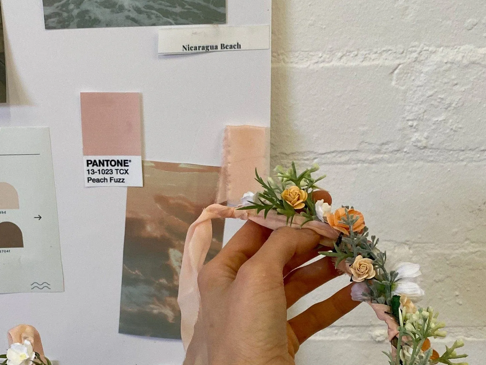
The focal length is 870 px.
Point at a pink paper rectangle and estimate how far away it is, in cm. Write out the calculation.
Position in the image: (111, 123)
Endpoints: (96, 93), (128, 155)
Span in the image = sqrt((128 - 96)^2 + (155 - 93)^2) = 70 px
Real span ≈ 4.1 cm
Depth = focal length * real span / span in the image = 870 * 4.1 / 70 = 51.0 cm
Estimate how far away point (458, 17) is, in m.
0.51
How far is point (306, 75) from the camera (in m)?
0.52
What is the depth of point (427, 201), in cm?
53.9
